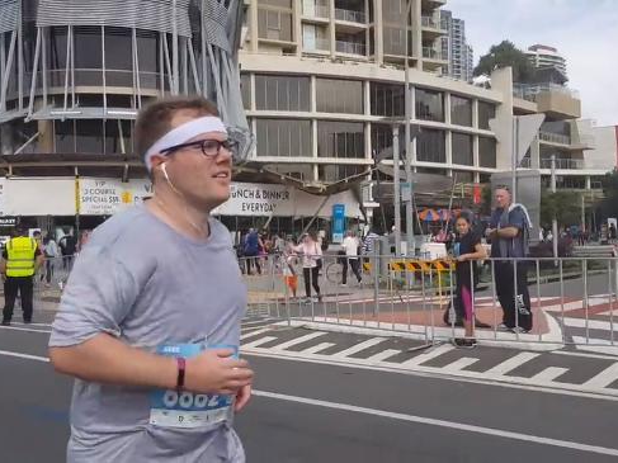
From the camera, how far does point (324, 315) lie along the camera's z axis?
43.8ft

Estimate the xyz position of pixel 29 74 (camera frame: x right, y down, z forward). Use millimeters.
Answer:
(-13260, -7477, 38446)

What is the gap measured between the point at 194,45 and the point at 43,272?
22711 millimetres

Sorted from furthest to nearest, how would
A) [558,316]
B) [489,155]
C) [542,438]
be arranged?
[489,155] > [558,316] > [542,438]

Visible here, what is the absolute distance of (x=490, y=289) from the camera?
10.9 m

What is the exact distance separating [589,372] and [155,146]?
7686 mm

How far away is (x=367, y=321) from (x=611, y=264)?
369 centimetres

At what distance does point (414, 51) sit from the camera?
256ft

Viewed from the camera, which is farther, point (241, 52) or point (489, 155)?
point (489, 155)

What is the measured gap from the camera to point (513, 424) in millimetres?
6730

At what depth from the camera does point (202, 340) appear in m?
2.34

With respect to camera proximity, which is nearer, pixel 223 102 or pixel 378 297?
pixel 378 297

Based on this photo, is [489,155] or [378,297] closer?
[378,297]

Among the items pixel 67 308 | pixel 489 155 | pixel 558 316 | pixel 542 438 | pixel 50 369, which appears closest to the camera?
pixel 67 308

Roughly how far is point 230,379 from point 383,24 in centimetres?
7688

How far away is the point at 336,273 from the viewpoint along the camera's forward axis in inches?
610

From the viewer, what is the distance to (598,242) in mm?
69037

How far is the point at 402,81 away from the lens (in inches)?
2659

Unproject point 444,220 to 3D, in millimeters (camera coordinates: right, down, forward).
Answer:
(8459, -712, 49911)

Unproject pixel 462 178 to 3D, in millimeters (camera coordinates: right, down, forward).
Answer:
(14438, -5012, 75302)

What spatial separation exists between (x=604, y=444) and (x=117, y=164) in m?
29.0

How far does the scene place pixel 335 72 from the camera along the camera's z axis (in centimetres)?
6560

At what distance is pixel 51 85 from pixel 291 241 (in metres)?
14.2
